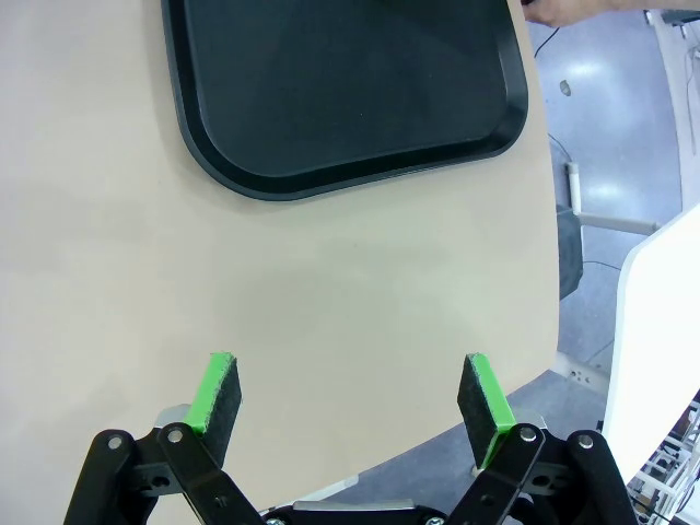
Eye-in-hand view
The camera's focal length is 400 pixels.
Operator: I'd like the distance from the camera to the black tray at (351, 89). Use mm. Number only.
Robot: 238
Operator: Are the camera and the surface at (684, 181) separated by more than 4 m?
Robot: nope
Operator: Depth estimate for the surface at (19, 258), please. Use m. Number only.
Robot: 0.178
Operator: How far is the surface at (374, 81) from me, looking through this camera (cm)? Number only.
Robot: 24.3
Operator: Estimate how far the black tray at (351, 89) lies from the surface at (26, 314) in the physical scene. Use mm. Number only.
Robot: 253
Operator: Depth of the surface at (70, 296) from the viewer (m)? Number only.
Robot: 0.196
